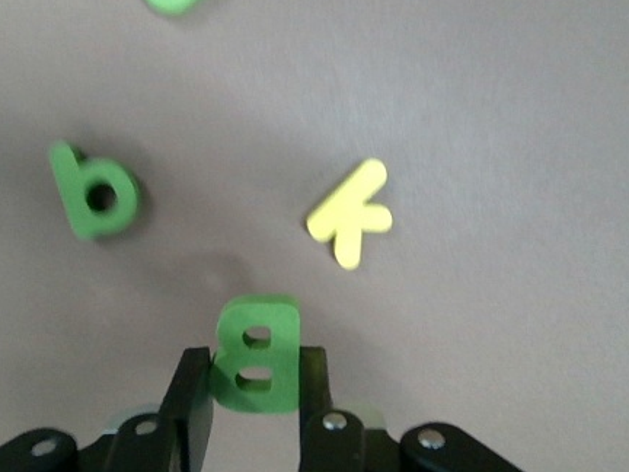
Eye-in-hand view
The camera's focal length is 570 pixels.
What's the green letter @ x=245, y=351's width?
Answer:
2 centimetres
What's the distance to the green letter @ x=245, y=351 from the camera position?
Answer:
16 centimetres
